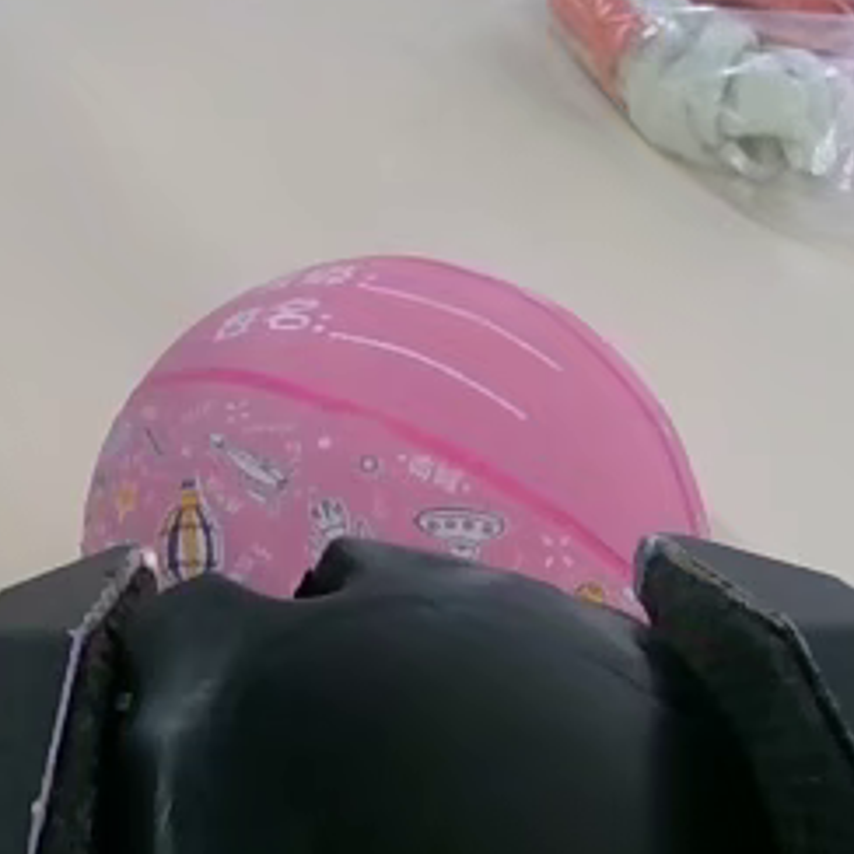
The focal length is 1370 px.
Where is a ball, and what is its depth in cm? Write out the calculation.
Location: (386, 397)
Opposite edges: (120, 416), (677, 438)
Span in pixels = sqrt((677 - 120)**2 + (438 - 416)**2) = 557 px
Actual span ~ 14.7 cm
Depth = focal length * actual span / span in pixels = 1370 * 14.7 / 557 = 36.2 cm
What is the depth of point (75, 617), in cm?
7.9
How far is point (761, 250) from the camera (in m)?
0.68
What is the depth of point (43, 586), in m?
0.08
